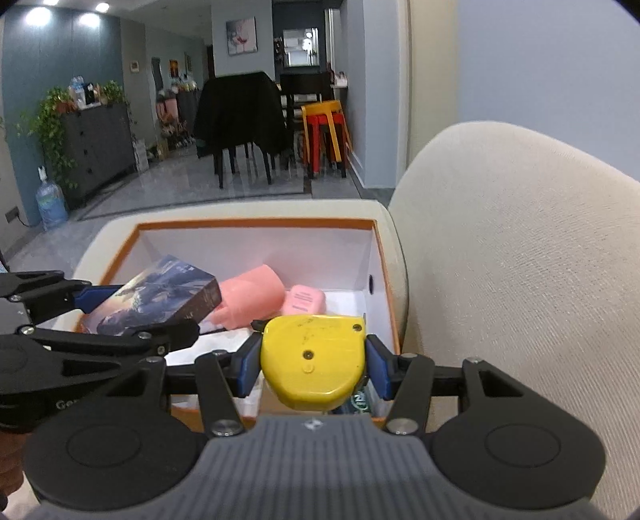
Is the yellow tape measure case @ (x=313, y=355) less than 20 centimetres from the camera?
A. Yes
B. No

A

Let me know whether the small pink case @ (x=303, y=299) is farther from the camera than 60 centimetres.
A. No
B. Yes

A

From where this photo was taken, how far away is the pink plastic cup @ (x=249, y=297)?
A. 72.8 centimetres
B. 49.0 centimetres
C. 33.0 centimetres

C

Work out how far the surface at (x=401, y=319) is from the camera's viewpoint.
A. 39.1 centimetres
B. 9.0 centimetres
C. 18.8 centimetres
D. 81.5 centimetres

A

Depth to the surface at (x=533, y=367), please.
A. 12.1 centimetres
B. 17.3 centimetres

B

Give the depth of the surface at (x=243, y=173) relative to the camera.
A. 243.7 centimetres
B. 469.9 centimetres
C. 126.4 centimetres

A

